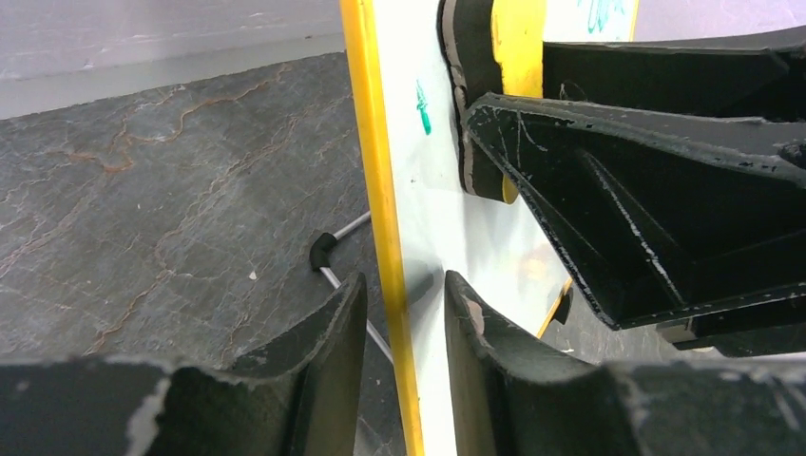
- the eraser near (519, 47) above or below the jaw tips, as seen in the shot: above
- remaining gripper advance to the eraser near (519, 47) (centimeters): 3.8
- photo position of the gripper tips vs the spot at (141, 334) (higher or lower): higher
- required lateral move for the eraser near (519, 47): right
